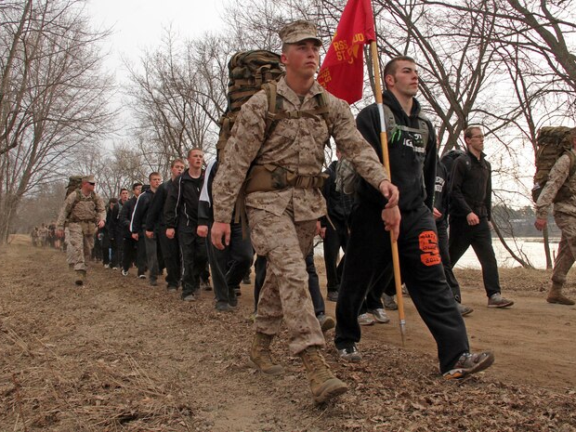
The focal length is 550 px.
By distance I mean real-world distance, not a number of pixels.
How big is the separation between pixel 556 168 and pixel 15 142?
1771 cm

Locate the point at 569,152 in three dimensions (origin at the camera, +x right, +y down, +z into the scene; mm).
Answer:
(3796, -854, 7396)

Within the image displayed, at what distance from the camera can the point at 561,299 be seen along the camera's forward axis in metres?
7.80

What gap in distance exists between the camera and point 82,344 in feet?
17.6

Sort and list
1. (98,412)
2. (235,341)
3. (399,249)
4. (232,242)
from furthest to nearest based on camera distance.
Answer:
(232,242) → (235,341) → (399,249) → (98,412)

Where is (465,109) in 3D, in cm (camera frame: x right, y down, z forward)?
(511, -307, 1579)

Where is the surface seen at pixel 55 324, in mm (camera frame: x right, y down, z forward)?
(-2688, 1256, 6444)

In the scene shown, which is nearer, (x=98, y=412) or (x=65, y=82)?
(x=98, y=412)

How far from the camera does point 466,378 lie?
12.2ft

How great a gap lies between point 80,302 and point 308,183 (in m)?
6.10

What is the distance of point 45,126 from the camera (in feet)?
93.8

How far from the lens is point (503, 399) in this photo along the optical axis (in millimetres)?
3245

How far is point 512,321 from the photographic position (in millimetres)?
6365

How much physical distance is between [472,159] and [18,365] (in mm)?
5983

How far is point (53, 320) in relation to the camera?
6.73 m

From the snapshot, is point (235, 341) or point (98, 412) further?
point (235, 341)

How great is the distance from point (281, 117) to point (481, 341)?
10.2 feet

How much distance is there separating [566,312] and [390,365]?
401 cm

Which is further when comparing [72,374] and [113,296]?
[113,296]

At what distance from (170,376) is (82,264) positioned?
8245mm

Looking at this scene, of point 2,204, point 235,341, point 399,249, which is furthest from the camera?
point 2,204

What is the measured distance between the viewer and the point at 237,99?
5495 millimetres

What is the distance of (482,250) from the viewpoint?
24.3ft
